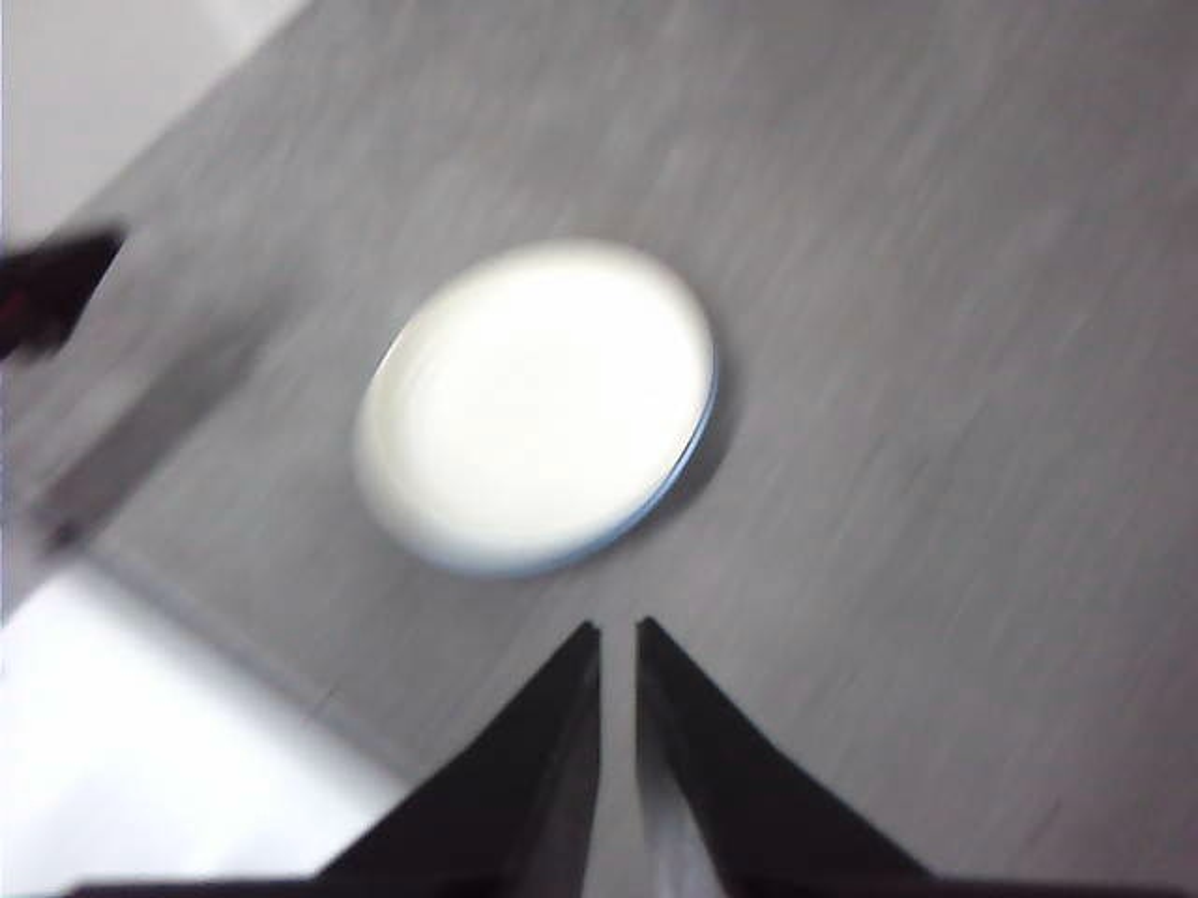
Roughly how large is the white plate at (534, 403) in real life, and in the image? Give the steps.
Actual span ≈ 25.0 cm
Edges: (422, 556), (652, 258)
Span in the image = √((652 - 422)² + (556 - 258)²) = 376 px
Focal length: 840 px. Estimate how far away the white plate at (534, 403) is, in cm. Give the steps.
Depth = focal length · actual span / span in the image = 840 · 25.0 / 376 = 55.9 cm
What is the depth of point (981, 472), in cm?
43.4
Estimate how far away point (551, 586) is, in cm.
45.4
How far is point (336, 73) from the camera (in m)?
0.795
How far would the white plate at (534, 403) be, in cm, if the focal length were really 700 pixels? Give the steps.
Depth = focal length · actual span / span in the image = 700 · 25.0 / 376 = 46.5 cm
